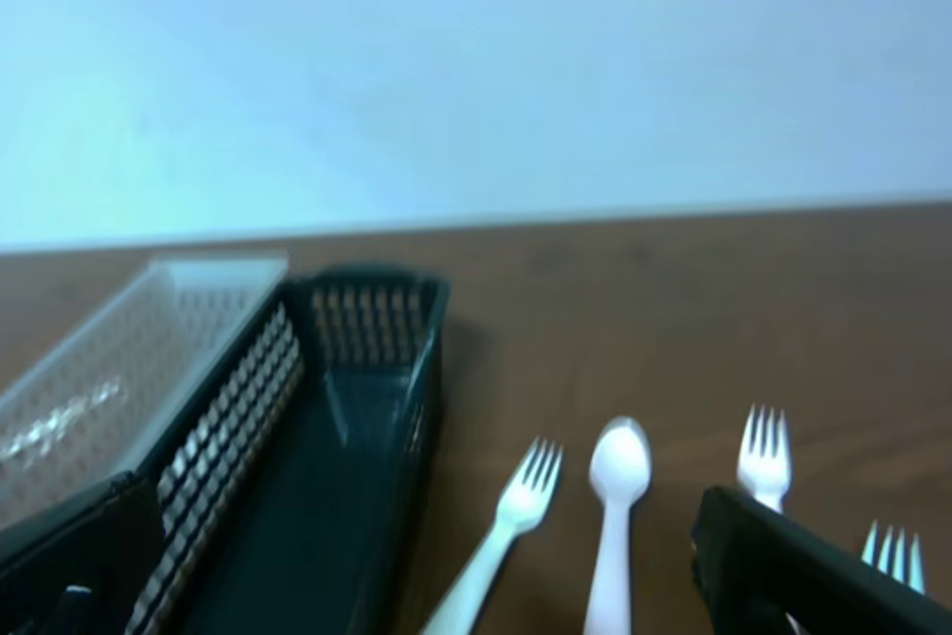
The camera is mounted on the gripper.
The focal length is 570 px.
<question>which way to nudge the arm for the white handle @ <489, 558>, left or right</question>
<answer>right</answer>
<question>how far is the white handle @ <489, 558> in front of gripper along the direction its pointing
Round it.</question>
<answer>0.15 meters</answer>
